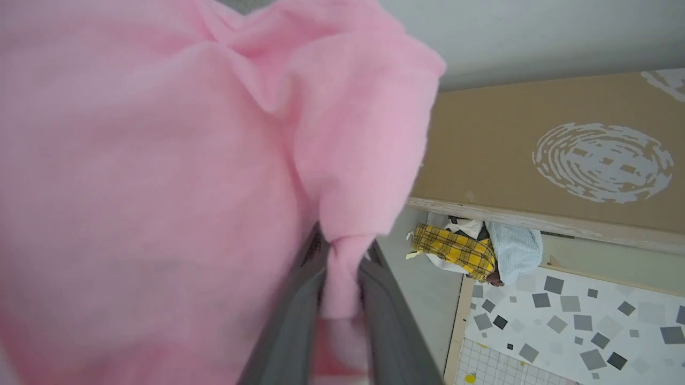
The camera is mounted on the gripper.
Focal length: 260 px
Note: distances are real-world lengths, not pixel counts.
pixel (444, 198) to pixel (585, 65) dist	35.1 centimetres.
pixel (449, 172) camera range	50.3 centimetres.
est. distance pixel (500, 103) to pixel (449, 172)	14.9 centimetres.
distance from camera to pixel (594, 52)	42.7 centimetres.
pixel (600, 91) distance from lens	37.1 centimetres.
